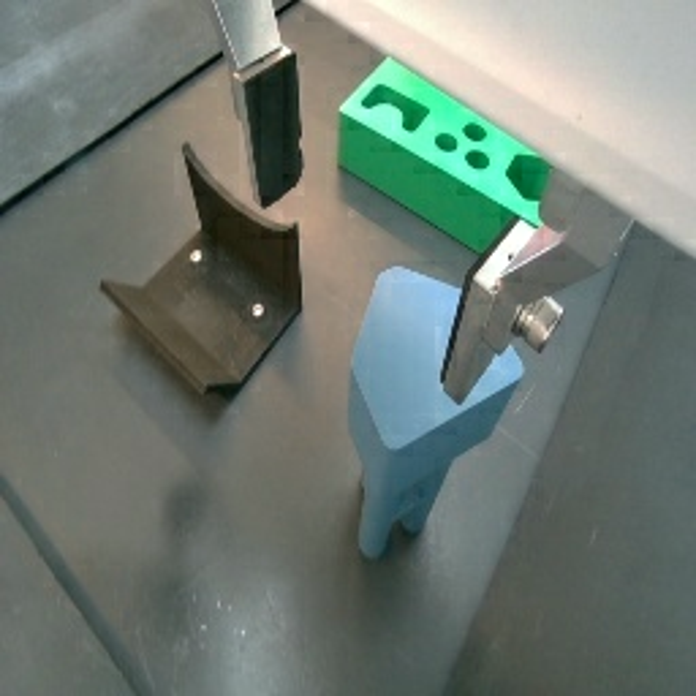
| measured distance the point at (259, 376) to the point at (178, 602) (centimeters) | 13.2 |
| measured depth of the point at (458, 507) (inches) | 11.6 |
